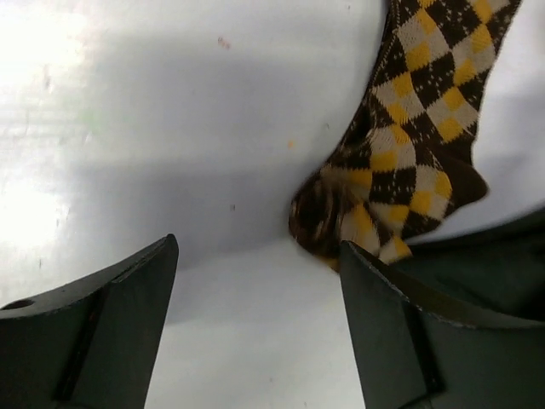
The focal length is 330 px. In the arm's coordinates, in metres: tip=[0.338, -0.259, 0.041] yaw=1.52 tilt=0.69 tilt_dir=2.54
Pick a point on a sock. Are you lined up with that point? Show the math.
Sock: at (400, 170)
Spot straight below the gripper: (238, 225)
Gap right in the image: about 0.088 m
Gap up in the image: about 0.025 m
Image right, in the arm's axes = (cos(yaw), sin(yaw)) = (cos(1.52), sin(1.52)) = (0.051, 0.999)
Image up, in the arm's axes = (-sin(yaw), cos(yaw)) = (-0.999, 0.051)
Move = gap right * image right + gap up * image up = 0.088 * (0.051, 0.999) + 0.025 * (-0.999, 0.051) = (-0.020, 0.089) m
Goal = tip + move = (0.338, -0.259) + (-0.020, 0.089) = (0.318, -0.170) m
Distance to move = sqrt((-0.020)^2 + 0.089^2) = 0.091 m
Lined up (within 0.02 m)? 0.091 >= 0.02, so no
